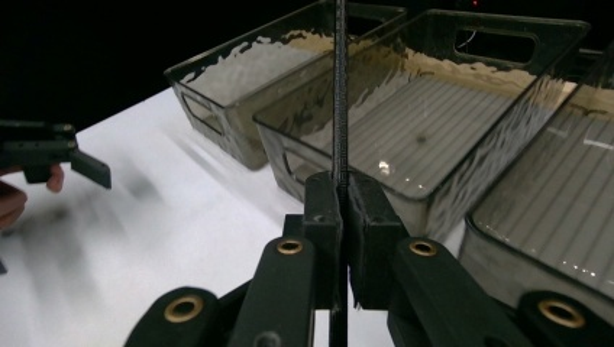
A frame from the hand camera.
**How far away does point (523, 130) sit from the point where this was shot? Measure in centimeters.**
Looks like 25.2 centimeters.

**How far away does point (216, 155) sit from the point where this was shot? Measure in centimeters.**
Looks like 35.7 centimeters.

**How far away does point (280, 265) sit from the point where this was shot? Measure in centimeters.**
Looks like 6.3 centimeters.

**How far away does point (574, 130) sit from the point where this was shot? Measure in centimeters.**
Looks like 27.8 centimeters.

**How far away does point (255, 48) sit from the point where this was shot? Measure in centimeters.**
Looks like 42.9 centimeters.

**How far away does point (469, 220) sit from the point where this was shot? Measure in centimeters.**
Looks like 14.3 centimeters.

